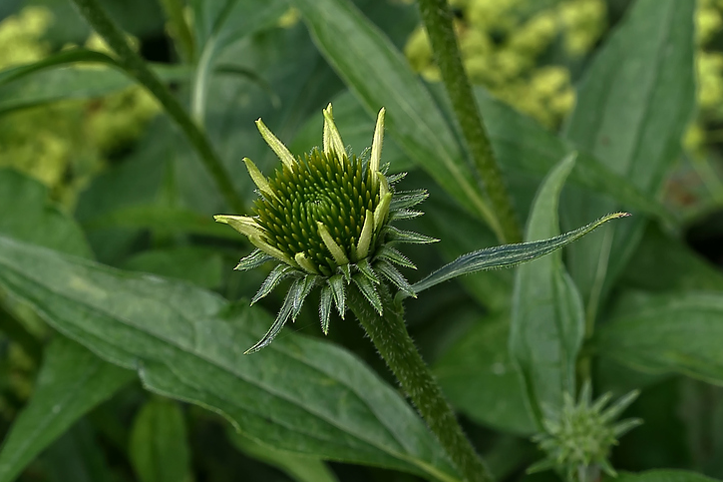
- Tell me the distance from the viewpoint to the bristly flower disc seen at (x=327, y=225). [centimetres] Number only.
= 24.4
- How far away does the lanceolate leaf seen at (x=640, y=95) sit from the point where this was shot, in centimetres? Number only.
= 35.8
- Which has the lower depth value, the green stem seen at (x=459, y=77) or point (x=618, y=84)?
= green stem seen at (x=459, y=77)
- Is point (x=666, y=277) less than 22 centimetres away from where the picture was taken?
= No.
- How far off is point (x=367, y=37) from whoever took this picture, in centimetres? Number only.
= 32.5
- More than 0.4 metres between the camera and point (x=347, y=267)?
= No.
